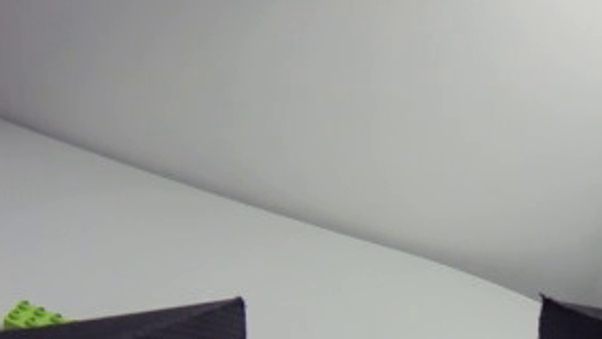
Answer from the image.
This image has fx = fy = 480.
**Question:** What's the extra depth of pixel [225, 30] beyond pixel [249, 244]? [mm] Tell me briefly.
**Answer:** By about 134 mm.

**Question:** How far is pixel [47, 282] from where the picture was taken? [mm] Answer in a sentence.
**Answer:** It's 406 mm away.

**Question:** Could you estimate how far pixel [516, 310] is from the camera? [mm] Tell me briefly.
**Answer:** Maybe 635 mm.

